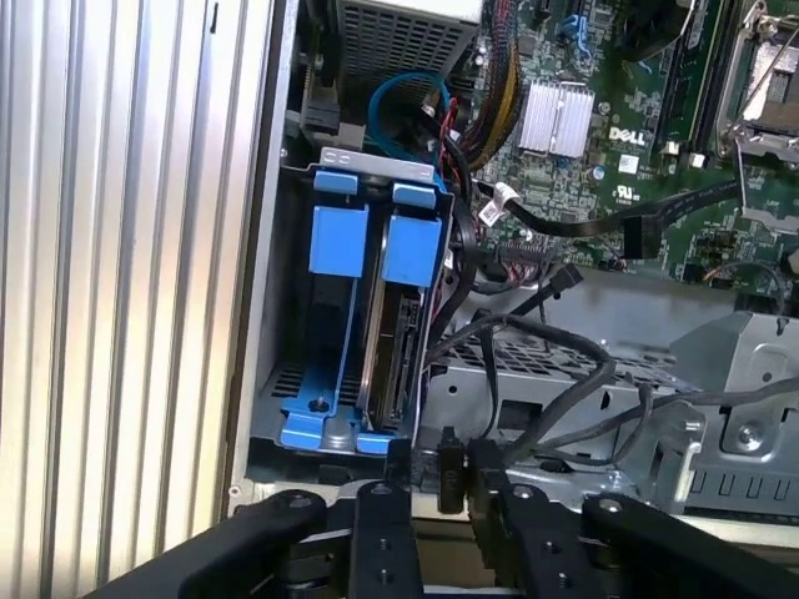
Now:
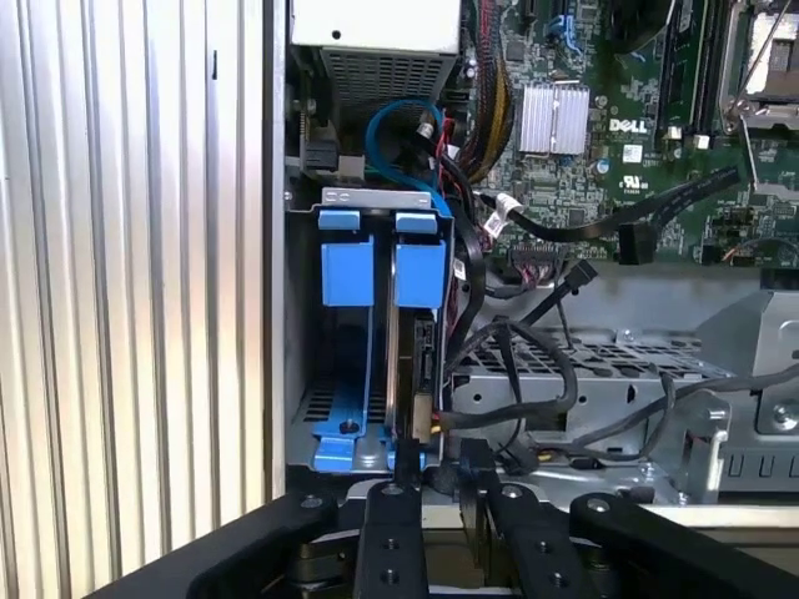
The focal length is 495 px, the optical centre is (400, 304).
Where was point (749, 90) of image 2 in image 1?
[746, 116]
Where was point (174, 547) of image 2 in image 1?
[115, 519]
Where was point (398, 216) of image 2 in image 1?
[397, 186]
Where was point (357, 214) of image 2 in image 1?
[355, 178]
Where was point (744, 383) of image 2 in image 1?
[719, 399]
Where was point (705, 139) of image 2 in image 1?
[701, 158]
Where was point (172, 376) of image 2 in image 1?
[133, 339]
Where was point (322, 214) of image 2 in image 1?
[319, 174]
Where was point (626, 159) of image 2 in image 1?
[621, 168]
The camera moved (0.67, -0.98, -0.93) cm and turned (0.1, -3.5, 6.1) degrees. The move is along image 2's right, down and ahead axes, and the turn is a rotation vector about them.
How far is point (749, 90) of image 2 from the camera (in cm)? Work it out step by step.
Match in image 1: (746, 116)
Lens distortion: small
Corrected for the turn = (746, 116) rotated by (-0.1, 3.5, -6.1) degrees = (769, 70)
Shift in x = 769 − 749 = 20 px
Pixels from centre = 769 − 400 = 369 px
Depth = (focal length × move right − pixels from centre × move ahead) ÷ shift = (495 × 0.67 − 369 × (-0.93)) ÷ 20 = (331.65 − (-343.17)) ÷ 20 = 674.82 ÷ 20 = 33.7 cm
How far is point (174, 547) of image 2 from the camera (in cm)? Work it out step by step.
Match in image 1: (115, 519)
Lens distortion: small
Corrected for the turn = (115, 519) rotated by (-0.1, 3.5, -6.1) degrees = (177, 540)
Shift in y = 540 − 547 = -7 px, too small to triangulate
Estimated depth ≈ 38.1 cm
